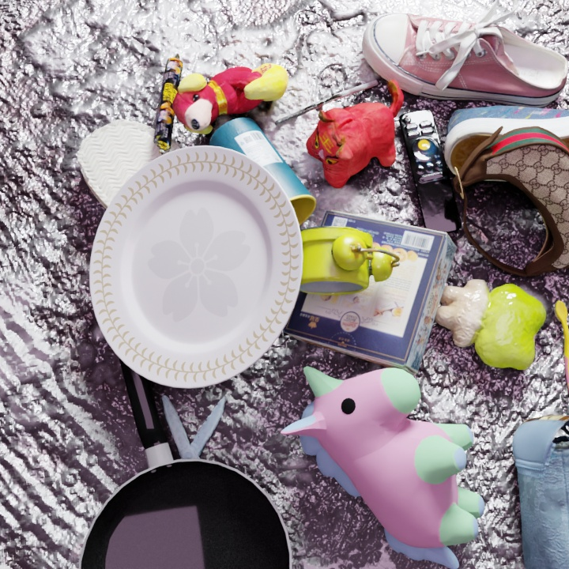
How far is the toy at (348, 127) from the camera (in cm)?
79.4
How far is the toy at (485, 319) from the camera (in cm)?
77.5
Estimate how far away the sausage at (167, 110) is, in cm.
81.7
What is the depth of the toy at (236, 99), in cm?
81.0
